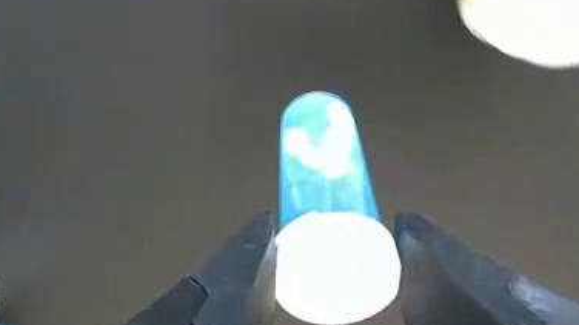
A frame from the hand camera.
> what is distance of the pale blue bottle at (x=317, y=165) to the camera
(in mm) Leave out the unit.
113
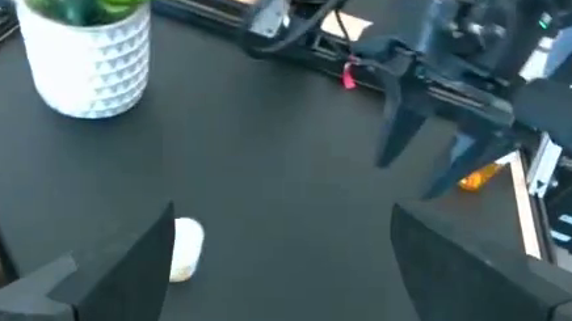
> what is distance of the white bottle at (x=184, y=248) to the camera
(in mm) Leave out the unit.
344
